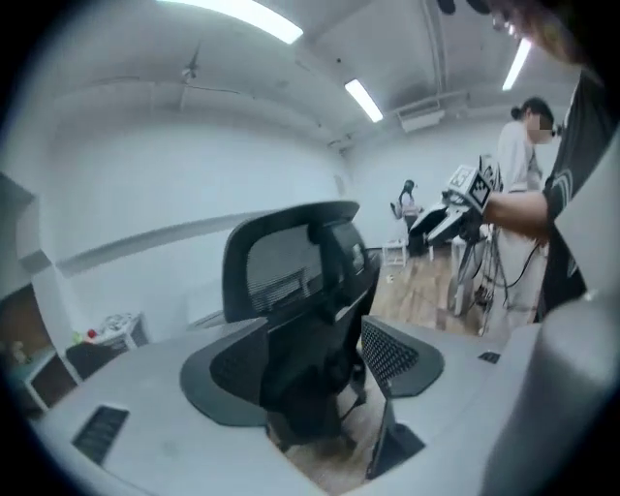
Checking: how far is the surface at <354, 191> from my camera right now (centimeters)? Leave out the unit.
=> 387.6
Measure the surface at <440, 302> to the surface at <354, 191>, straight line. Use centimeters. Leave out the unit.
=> 342.2
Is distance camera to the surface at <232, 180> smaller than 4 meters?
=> yep
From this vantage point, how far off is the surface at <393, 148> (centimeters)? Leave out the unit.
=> 286.9
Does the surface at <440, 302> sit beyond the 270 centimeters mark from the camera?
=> nope
